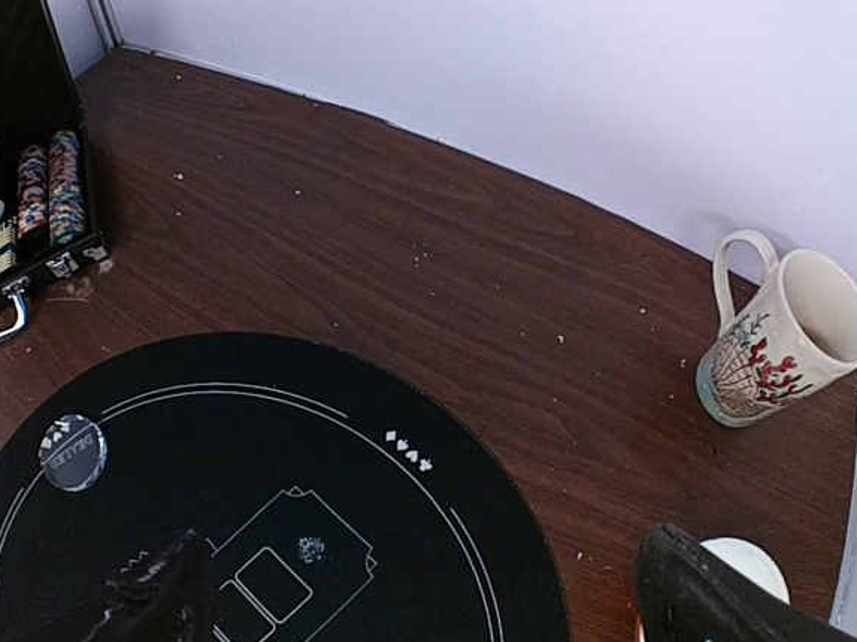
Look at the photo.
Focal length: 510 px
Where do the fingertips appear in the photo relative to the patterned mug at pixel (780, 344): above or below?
below
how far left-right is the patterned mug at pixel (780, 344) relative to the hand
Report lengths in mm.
233 millimetres right
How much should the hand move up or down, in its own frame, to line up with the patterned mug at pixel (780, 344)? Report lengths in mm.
49 millimetres down
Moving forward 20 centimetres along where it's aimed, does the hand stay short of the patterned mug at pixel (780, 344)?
no
